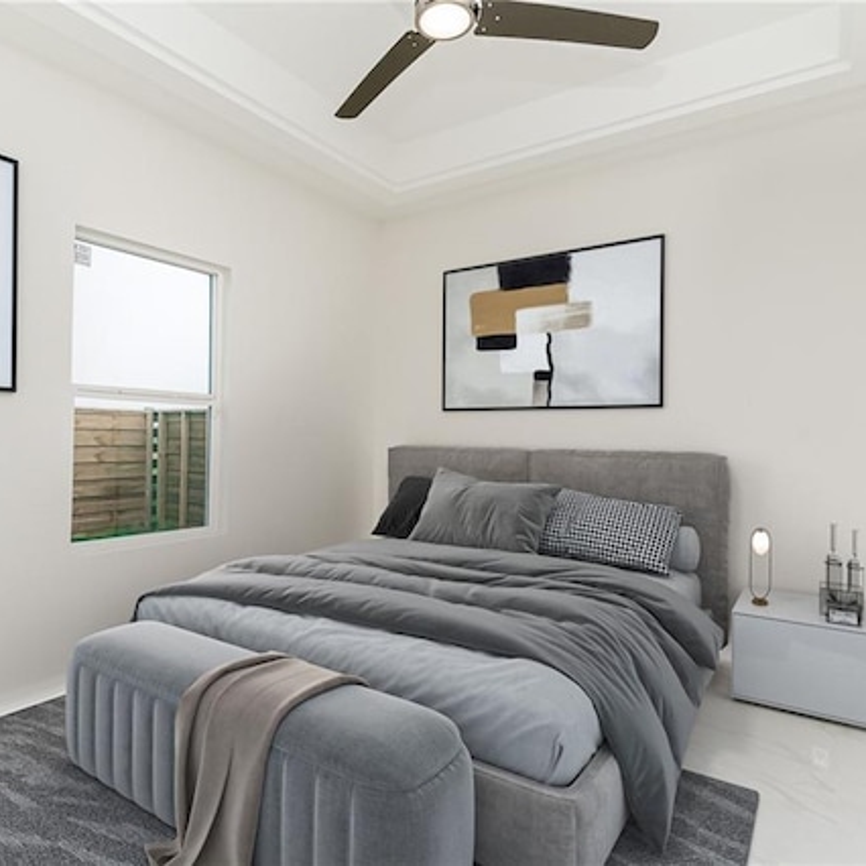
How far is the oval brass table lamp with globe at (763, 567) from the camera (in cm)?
310.4
